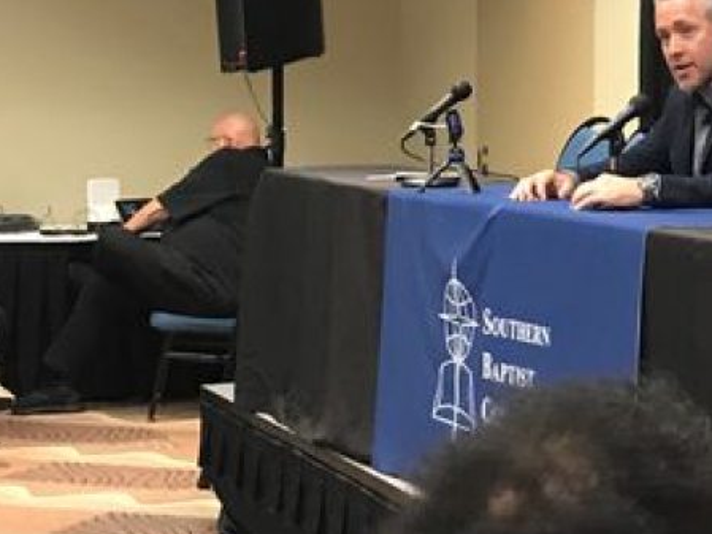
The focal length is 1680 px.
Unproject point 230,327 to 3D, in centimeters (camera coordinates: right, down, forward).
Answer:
(-49, 24, 662)

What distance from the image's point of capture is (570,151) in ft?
20.3

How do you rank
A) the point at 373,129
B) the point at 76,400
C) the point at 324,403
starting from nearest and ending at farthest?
the point at 324,403
the point at 76,400
the point at 373,129

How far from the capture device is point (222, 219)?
6747mm

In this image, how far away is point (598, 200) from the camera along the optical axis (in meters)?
3.42

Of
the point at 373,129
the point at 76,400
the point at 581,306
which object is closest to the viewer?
the point at 581,306

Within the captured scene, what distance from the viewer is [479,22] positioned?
7.97 m

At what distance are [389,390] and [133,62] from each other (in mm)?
4467

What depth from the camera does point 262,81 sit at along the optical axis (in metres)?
8.40

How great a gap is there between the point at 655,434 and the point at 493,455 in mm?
102

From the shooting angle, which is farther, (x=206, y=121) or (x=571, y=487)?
(x=206, y=121)

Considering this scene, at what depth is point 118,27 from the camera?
8085 millimetres

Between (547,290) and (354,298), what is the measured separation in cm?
95

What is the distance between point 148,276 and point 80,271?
61 centimetres

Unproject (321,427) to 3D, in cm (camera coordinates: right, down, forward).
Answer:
(-9, 42, 438)

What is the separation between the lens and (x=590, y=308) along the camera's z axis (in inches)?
127

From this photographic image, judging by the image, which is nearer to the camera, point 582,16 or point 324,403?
point 324,403

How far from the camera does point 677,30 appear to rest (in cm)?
392

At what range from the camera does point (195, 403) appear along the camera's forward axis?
7.27 m

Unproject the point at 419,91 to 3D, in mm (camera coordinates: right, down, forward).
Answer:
(324, -896, 8574)

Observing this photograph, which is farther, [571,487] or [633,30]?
[633,30]

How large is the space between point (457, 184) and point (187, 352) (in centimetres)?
294

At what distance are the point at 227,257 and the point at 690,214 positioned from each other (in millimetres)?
3474
